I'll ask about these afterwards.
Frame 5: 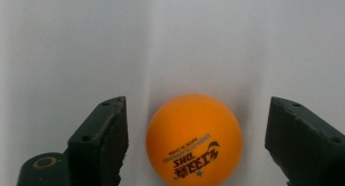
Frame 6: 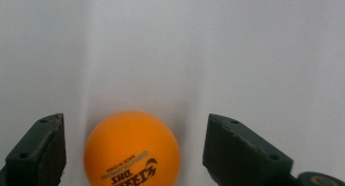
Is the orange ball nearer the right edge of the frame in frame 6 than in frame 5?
no

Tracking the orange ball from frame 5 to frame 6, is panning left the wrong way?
no

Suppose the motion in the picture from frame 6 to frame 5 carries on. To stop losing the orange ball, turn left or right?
right

